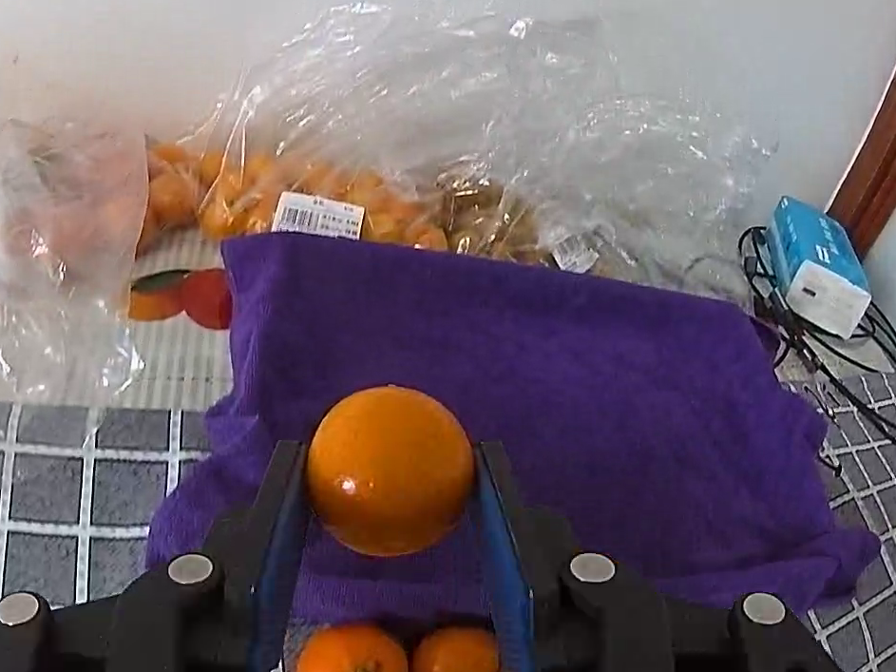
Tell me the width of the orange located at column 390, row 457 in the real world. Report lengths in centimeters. I'd say 3.1 centimeters.
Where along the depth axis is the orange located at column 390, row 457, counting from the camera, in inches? It's about 4.0 inches away.
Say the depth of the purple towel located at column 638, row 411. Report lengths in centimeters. It's roughly 33.3 centimeters from the lens.
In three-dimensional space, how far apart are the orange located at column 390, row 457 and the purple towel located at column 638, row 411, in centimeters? The distance is about 27.9 centimeters.
